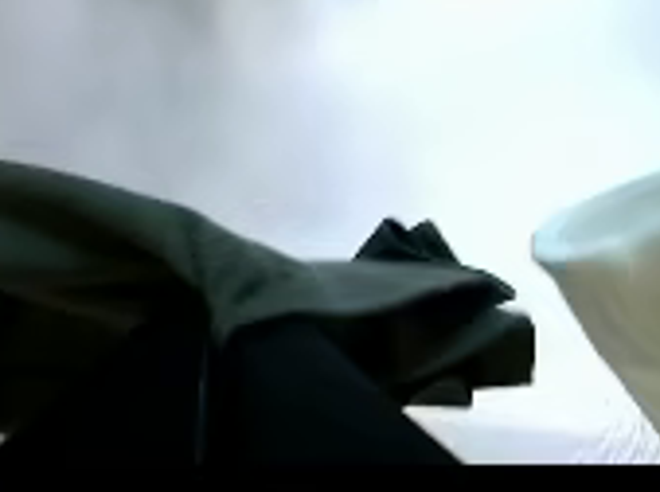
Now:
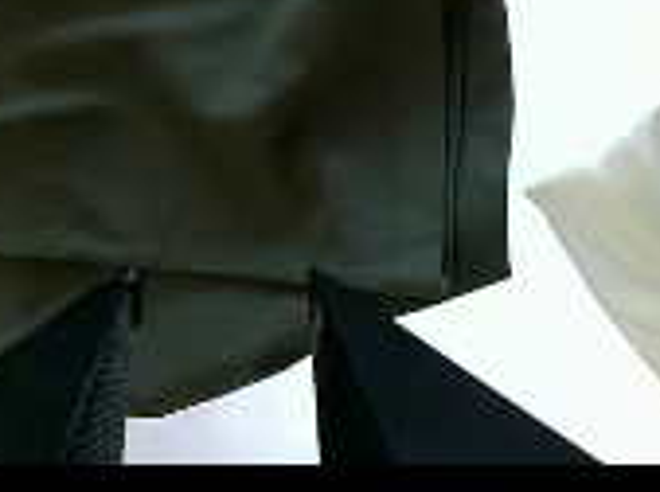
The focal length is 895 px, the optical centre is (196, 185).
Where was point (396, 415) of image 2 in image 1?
on the gripper
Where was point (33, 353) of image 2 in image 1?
on the gripper
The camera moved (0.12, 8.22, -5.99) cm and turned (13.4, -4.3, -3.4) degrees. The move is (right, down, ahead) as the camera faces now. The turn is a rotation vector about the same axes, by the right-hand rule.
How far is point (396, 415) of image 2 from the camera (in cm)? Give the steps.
In image 1: it moves with the camera, so can't triangulate
Depth by eye ≈ 11.2 cm
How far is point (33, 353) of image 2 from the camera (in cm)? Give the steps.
In image 1: it moves with the camera, so can't triangulate
Depth by eye ≈ 12.5 cm
